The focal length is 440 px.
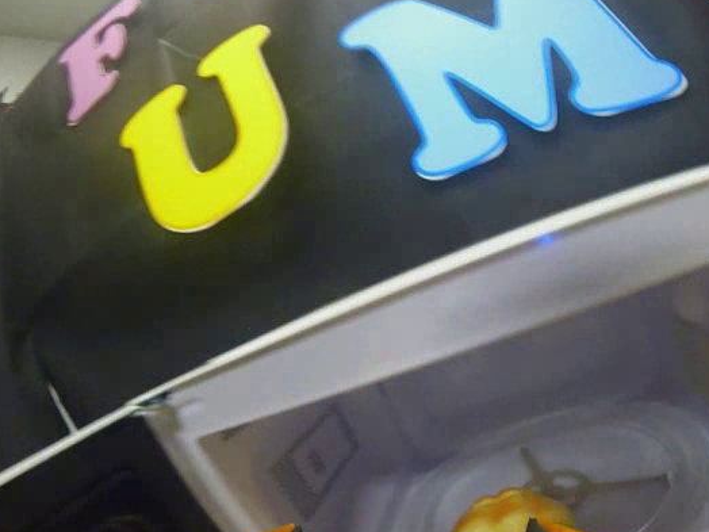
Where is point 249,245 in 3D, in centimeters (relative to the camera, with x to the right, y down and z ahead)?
(-13.5, -3.4, 56.4)

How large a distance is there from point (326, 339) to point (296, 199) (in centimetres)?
42.1

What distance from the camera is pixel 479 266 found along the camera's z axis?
122mm

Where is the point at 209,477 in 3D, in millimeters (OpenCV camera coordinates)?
(-68, 102, 168)

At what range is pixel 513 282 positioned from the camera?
120 millimetres

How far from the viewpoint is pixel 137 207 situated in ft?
2.104

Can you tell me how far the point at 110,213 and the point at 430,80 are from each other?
54.1cm

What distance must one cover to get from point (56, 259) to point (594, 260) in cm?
88.3

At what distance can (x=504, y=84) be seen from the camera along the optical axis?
43.7 centimetres

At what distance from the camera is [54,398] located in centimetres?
71.8

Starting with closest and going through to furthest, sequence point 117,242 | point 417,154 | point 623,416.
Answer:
point 623,416, point 417,154, point 117,242

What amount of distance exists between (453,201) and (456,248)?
0.059 meters

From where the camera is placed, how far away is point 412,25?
47.8 centimetres

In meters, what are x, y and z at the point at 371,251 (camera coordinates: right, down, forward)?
(0.019, -0.020, 0.504)

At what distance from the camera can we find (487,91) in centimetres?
44.5

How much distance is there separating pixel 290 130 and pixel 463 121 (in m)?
0.214

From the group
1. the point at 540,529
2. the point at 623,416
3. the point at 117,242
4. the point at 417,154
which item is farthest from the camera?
the point at 117,242

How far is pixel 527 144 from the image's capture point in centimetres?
43.3

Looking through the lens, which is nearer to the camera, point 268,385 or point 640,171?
point 268,385

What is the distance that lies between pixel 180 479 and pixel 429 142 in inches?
17.17

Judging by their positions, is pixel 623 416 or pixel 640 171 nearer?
pixel 623 416

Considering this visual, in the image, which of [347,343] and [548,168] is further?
[548,168]

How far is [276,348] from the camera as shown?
0.146 m
